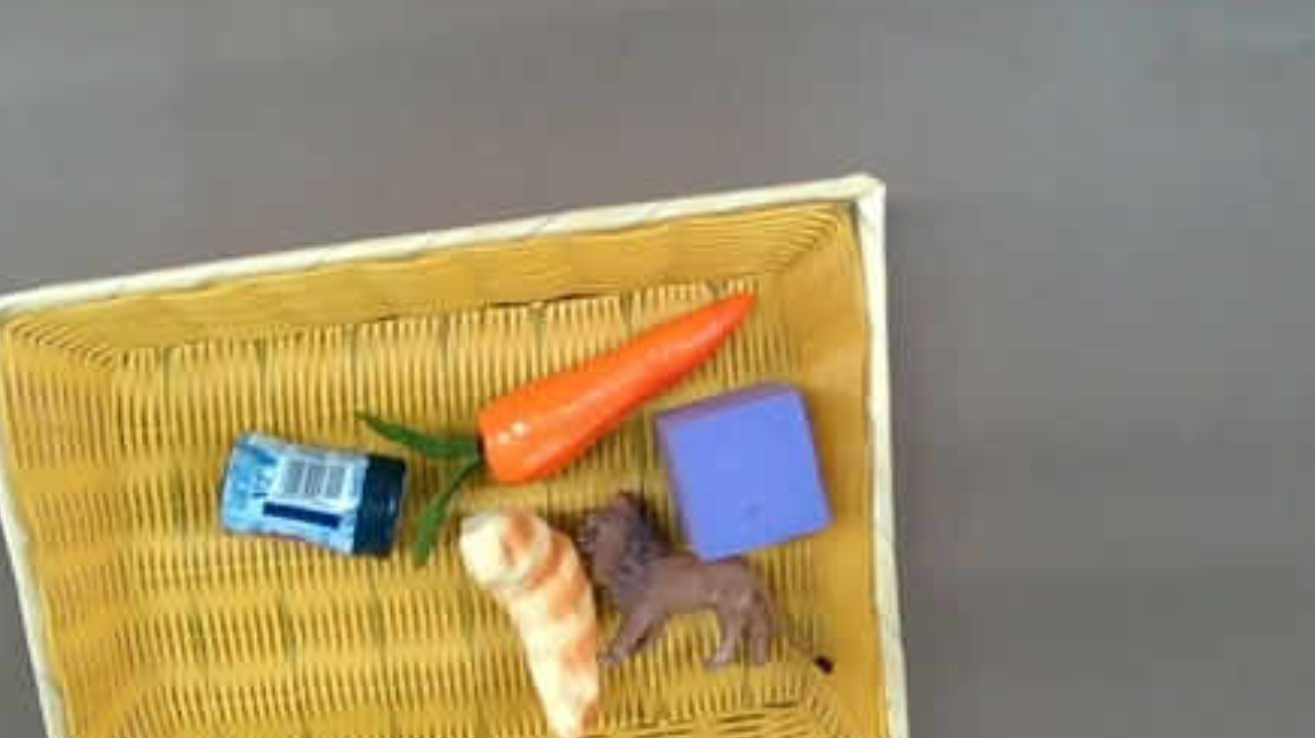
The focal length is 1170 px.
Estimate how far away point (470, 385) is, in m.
0.550
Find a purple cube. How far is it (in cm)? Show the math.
Position in the image: (739, 452)
Endpoints: (722, 394), (764, 545)
Apparent span = √((764 - 722)² + (545 - 394)²) = 157 px
Actual span ≈ 6.8 cm
Depth = focal length · actual span / apparent span = 1170 · 6.8 / 157 = 50.7 cm
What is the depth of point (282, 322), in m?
0.525
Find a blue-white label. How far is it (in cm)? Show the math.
Position in the image: (288, 488)
Endpoints: (224, 478), (358, 503)
Apparent span = √((358 - 224)² + (503 - 478)²) = 136 px
Actual span ≈ 6.0 cm
Depth = focal length · actual span / apparent span = 1170 · 6.0 / 136 = 51.6 cm
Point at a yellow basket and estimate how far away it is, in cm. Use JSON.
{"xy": [276, 715], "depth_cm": 57.9}
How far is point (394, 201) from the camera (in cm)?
54.2
